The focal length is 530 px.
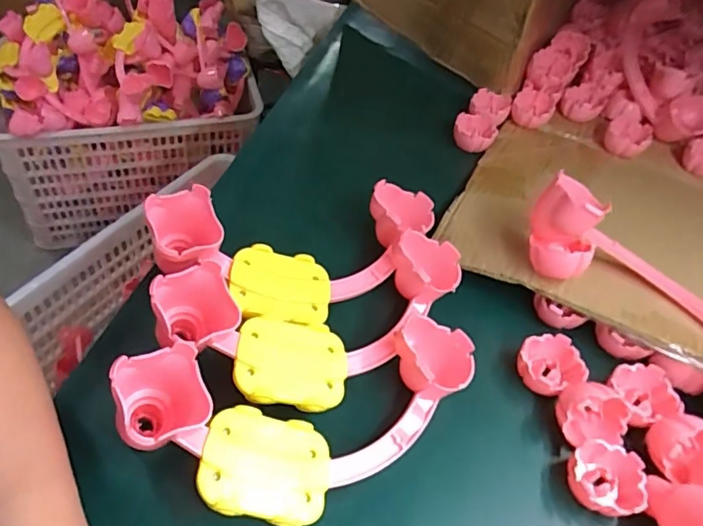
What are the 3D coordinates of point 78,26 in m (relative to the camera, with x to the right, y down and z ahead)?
(-0.602, -0.522, 1.106)

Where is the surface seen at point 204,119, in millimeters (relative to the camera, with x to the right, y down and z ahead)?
(-342, -333, 1196)

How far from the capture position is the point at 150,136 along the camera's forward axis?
1.178m

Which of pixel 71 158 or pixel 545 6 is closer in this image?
pixel 545 6

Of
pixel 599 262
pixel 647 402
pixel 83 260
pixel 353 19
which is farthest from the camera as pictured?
pixel 83 260

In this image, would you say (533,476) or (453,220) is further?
(453,220)

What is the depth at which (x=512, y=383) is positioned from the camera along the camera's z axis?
47.1 centimetres

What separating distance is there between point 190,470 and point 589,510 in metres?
0.291

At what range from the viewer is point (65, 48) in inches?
44.65

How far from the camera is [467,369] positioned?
427mm

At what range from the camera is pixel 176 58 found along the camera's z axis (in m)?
1.167

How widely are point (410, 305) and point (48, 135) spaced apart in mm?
966

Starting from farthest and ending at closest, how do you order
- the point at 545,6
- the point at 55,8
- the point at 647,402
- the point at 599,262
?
the point at 55,8
the point at 545,6
the point at 599,262
the point at 647,402

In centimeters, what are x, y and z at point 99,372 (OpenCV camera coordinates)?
(-20.1, 8.7, 40.7)

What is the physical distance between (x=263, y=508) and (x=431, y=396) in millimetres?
155

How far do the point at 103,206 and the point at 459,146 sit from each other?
993 millimetres

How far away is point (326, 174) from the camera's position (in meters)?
0.634

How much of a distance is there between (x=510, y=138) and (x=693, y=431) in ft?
1.247

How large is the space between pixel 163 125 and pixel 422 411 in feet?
3.243

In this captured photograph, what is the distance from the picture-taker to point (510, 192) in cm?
59.3

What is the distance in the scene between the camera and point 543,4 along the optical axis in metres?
0.669

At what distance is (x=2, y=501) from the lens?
0.260 metres

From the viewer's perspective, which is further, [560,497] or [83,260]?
[83,260]
